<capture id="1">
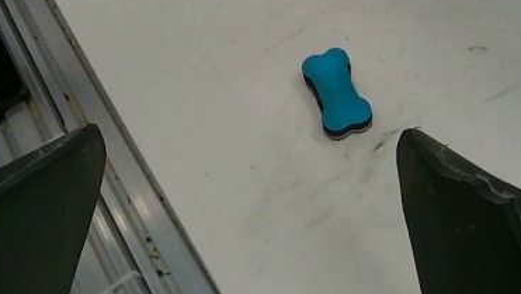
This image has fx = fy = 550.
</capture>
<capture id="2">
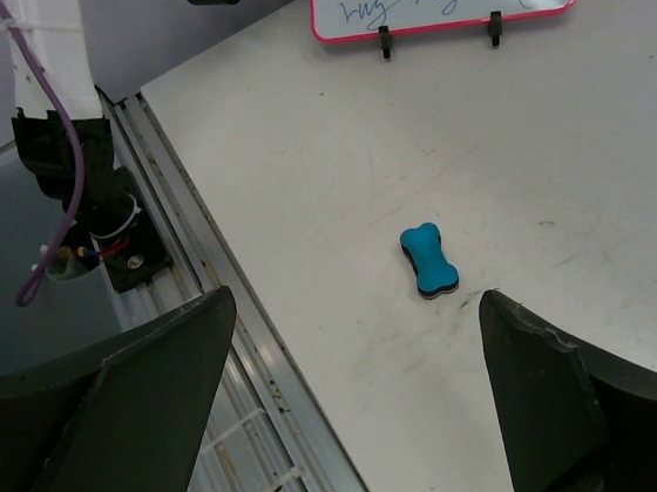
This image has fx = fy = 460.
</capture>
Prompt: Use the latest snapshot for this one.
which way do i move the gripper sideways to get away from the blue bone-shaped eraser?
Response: left

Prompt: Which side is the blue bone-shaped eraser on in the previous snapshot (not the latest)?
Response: right

